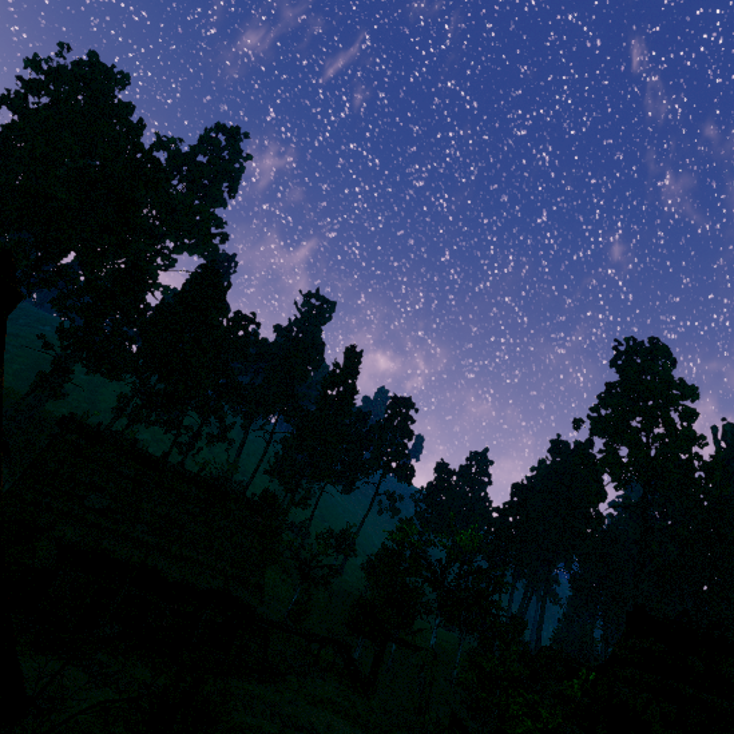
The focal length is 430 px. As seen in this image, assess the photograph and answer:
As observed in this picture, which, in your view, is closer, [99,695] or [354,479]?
[99,695]

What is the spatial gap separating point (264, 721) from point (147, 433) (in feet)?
231

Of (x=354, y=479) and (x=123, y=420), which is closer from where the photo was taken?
(x=354, y=479)

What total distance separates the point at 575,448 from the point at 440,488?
24.6 metres

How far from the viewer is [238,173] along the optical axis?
253 feet

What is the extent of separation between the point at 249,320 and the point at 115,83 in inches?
1465

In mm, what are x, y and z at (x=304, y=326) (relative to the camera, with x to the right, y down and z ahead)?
(-11457, -7379, 78801)

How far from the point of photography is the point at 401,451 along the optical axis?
71349 mm

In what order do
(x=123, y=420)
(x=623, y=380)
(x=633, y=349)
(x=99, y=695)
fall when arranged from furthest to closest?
(x=123, y=420) > (x=633, y=349) > (x=623, y=380) > (x=99, y=695)

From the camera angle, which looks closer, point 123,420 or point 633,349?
point 633,349

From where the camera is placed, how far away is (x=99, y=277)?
160ft

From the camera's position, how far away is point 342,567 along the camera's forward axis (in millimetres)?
66348

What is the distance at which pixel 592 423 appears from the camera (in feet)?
209

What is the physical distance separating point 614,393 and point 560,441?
563 inches

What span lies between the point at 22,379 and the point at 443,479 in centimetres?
7331

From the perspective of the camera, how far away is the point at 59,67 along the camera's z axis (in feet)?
197

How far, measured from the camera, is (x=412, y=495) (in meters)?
74.1

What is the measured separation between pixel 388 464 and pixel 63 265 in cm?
4844

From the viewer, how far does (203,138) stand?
234 ft

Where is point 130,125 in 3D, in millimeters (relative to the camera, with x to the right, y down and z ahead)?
(-33377, -34204, 59941)

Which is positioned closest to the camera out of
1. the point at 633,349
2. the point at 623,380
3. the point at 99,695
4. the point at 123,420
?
the point at 99,695

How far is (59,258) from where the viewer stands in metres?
43.8

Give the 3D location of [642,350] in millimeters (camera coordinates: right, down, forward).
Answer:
(45041, -2597, 69072)
